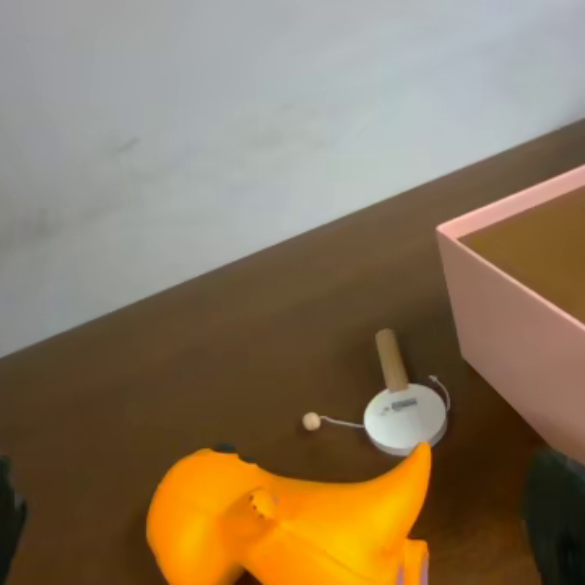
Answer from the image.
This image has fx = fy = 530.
What direction, left or right, puts the gripper in line with the white disc?
right
What direction, left or right, puts the gripper in line with the orange toy?
right
Would moving the gripper 10cm in its pointing direction leave it still before the orange toy? Yes or no?
no
Along the tool's pointing axis, how far past the tip is the white disc? (Unit: cm)
about 18.7cm
Camera frame question: should the TCP go up or down to point at the orange toy?
down
